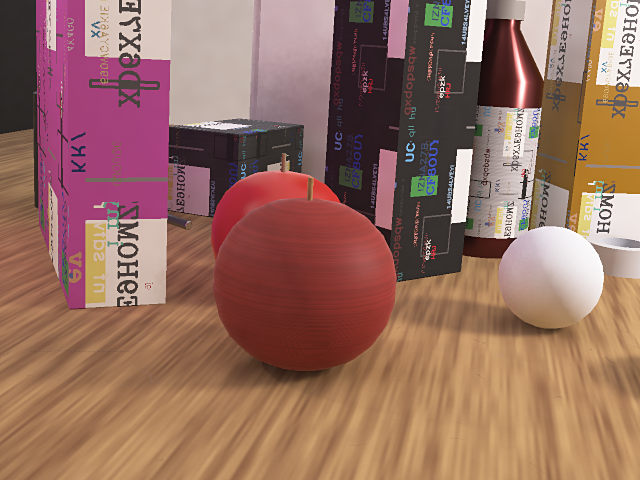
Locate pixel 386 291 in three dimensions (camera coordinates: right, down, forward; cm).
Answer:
(2.8, 2.2, 37.6)

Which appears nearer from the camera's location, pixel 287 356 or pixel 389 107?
pixel 287 356

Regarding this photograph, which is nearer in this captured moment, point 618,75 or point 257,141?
point 618,75

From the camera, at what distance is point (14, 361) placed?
0.39m

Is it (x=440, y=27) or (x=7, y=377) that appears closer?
(x=7, y=377)

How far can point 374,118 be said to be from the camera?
540 mm

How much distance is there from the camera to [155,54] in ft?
1.46

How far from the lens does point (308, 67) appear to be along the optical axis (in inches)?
31.46

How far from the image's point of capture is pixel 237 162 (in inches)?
27.25

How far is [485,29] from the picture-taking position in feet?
2.03

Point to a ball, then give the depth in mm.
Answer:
(550,277), 448 mm

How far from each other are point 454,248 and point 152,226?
209mm

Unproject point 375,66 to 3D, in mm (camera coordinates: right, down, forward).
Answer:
(34, -106, 535)

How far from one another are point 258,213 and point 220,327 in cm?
8.9

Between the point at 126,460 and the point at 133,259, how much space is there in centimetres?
17.8

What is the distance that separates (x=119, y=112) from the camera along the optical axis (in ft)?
1.46

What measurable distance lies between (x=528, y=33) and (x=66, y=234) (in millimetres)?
477

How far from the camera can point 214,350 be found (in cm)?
41.4
